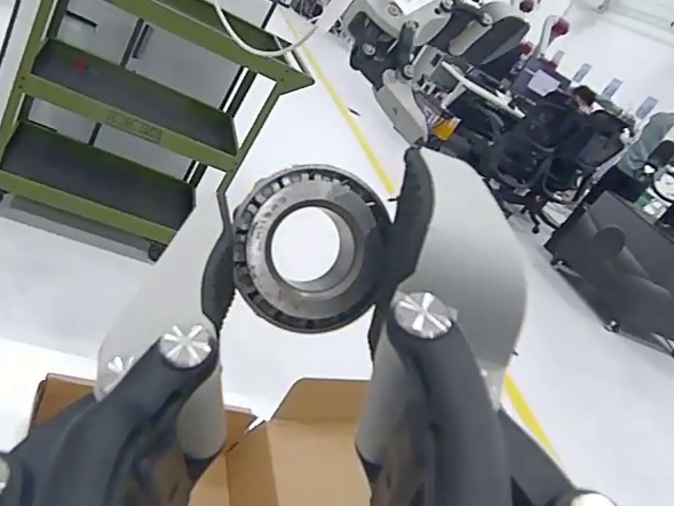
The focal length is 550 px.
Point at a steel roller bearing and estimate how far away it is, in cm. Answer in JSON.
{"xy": [331, 301], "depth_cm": 12.5}
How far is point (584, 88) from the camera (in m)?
3.89
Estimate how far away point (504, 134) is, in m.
3.87
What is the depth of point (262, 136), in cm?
293.5
